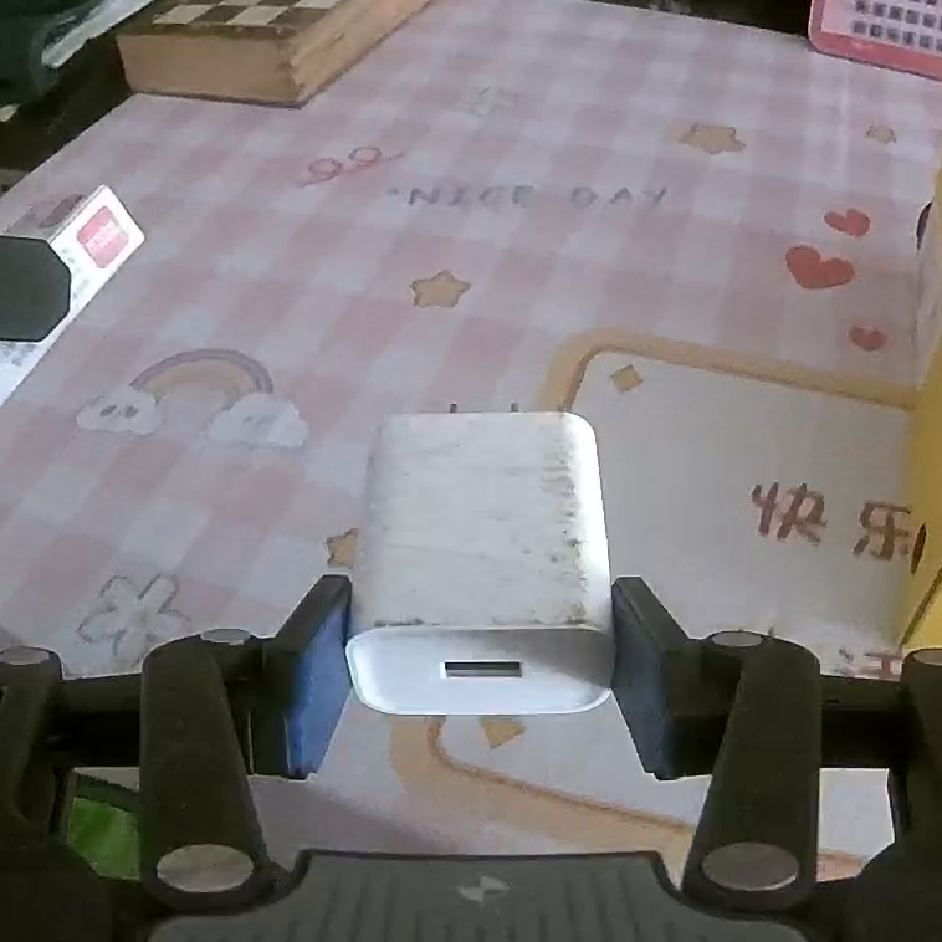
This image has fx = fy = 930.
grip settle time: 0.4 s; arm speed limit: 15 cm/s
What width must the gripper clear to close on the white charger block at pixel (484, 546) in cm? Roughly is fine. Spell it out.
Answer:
four centimetres
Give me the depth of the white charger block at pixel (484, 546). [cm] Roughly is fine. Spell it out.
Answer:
thirteen centimetres
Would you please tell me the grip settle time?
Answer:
The grip settle time is 0.4 s.
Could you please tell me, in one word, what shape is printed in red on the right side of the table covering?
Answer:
Hearts
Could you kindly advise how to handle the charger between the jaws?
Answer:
Grip its sides gently, avoiding the prongs.
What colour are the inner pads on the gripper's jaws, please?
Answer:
Blue
